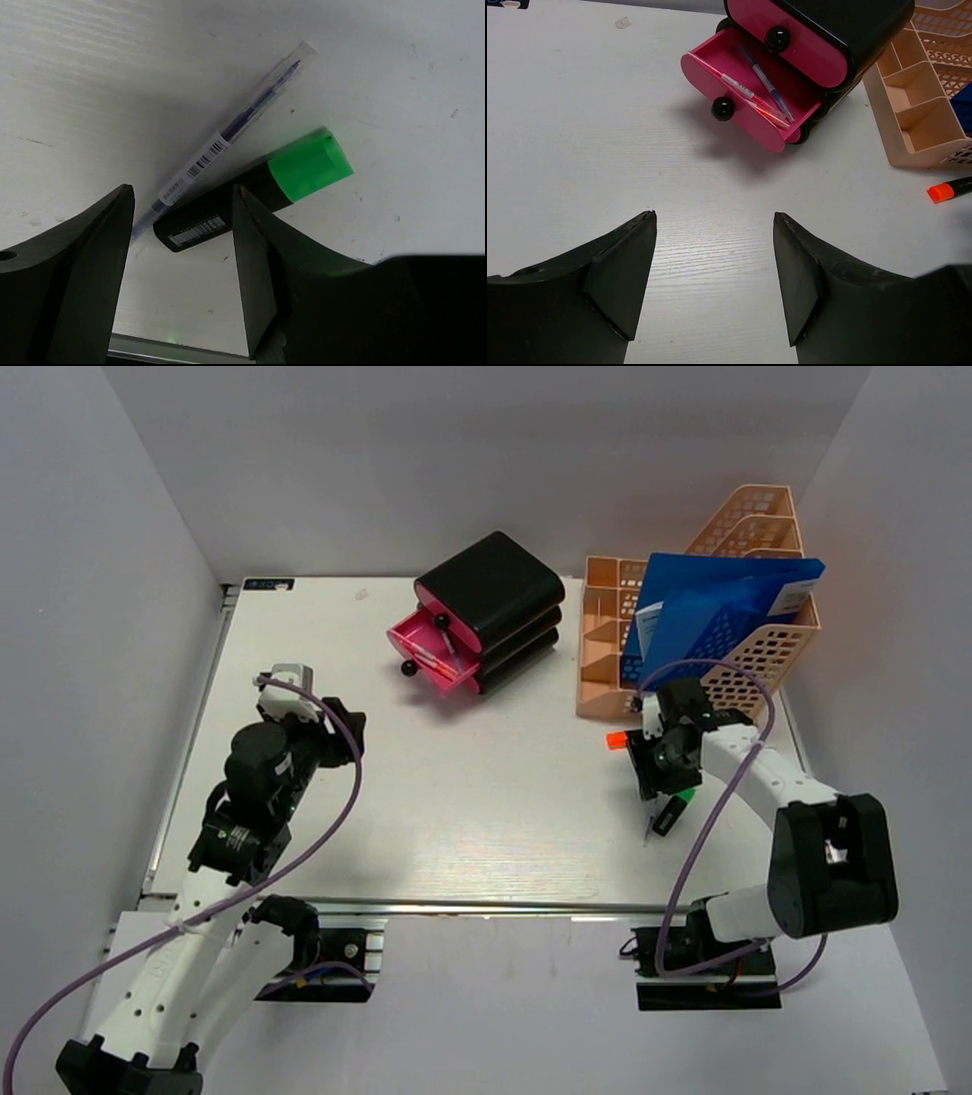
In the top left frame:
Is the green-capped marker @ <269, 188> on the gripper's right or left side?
Looks like right.
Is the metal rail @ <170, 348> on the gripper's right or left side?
Looks like left.
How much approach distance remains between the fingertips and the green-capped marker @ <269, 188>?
Approximately 12 millimetres.
